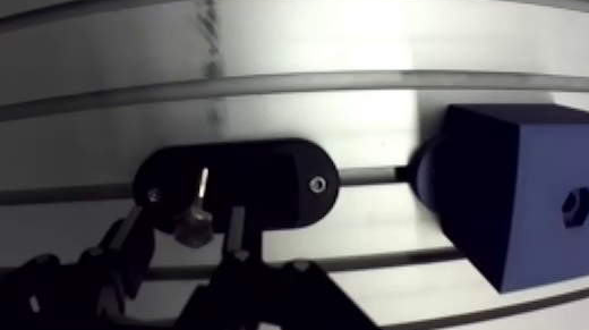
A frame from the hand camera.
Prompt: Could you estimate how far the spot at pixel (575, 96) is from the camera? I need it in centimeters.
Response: about 22.4 cm

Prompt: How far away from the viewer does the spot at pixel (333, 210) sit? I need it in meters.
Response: about 0.229 m

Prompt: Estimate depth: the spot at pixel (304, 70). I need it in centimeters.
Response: about 21.0 cm

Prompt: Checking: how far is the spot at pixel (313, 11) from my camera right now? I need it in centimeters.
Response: about 20.3 cm

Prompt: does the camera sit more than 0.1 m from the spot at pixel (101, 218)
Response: yes

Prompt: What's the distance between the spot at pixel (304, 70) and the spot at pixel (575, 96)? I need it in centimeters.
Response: about 16.9 cm

